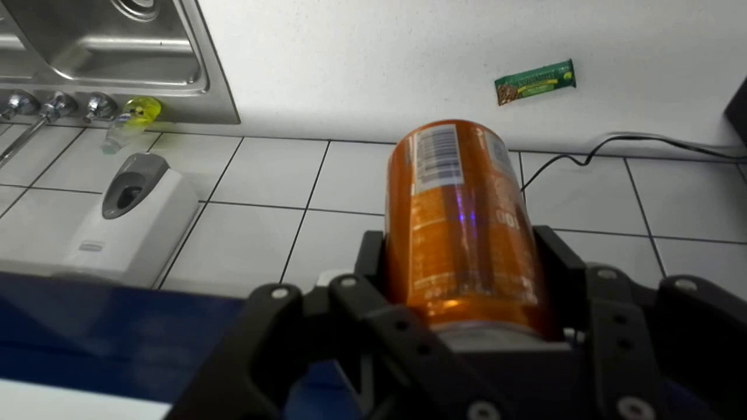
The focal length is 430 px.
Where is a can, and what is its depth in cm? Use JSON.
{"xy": [463, 261], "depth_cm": 12.6}
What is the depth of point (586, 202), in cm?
79.1
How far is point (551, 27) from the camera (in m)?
0.686
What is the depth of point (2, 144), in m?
0.995
